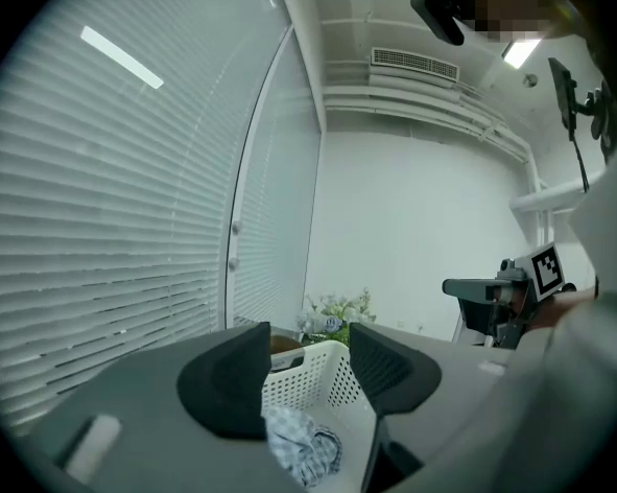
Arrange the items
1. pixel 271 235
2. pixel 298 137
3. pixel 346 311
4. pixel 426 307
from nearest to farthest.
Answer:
1. pixel 346 311
2. pixel 271 235
3. pixel 298 137
4. pixel 426 307

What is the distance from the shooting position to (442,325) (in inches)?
56.51

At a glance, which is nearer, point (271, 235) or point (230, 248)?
point (230, 248)

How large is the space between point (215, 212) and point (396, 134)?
8.075 ft

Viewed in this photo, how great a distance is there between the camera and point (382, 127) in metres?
1.77

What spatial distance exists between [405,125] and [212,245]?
2.73 meters

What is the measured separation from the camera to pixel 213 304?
0.40 meters

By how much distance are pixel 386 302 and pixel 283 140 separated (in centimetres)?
178.7

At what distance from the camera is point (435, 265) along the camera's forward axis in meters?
1.53

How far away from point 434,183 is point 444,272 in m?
1.11

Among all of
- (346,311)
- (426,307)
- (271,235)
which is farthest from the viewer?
(426,307)

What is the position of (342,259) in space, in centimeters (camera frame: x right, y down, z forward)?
(37.9, 14.4, 170.1)

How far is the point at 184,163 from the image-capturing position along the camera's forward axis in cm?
26.6

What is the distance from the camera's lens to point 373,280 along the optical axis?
1.64 metres

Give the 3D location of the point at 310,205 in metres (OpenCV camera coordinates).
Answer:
(0.019, -0.393, 1.464)

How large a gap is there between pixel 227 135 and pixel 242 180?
0.14 metres

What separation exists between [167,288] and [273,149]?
2.138 ft

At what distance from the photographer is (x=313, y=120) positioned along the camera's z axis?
1.23 m

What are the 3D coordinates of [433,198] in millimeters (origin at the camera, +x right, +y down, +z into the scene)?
(1531, -587, 1583)

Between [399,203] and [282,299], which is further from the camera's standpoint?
[399,203]

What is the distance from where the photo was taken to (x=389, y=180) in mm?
1694

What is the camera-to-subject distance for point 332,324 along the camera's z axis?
0.34 metres

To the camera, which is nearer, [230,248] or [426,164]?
[230,248]
